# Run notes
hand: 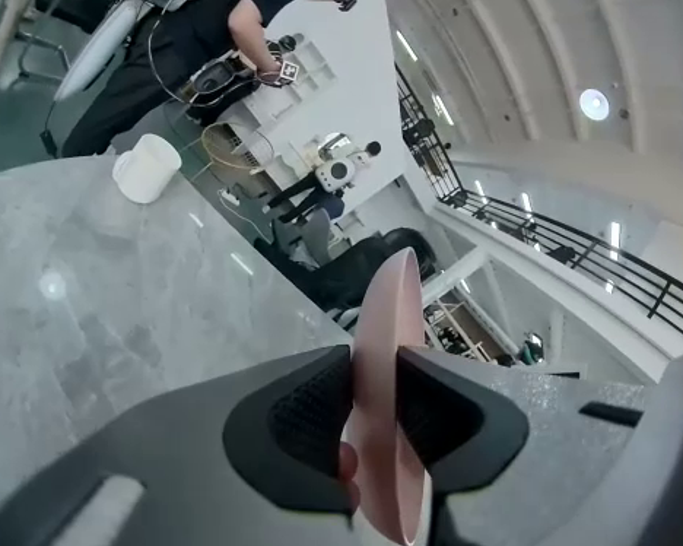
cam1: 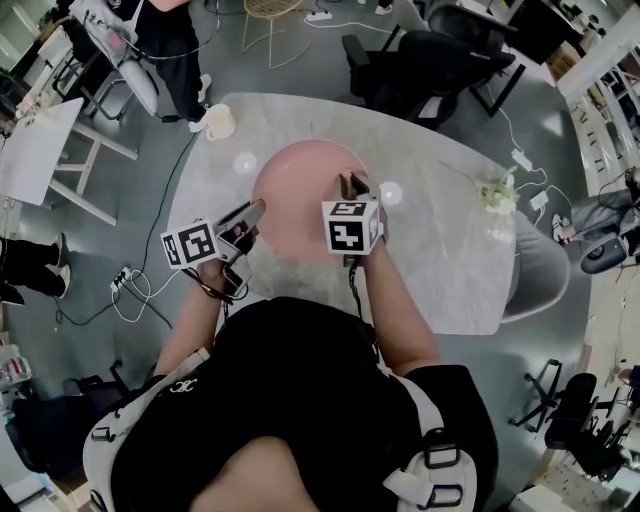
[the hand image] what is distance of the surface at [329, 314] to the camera about 1.07 m
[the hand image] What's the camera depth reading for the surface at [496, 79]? about 3.08 m
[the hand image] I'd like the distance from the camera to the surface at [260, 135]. about 2.79 m
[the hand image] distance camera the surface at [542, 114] about 2.81 m
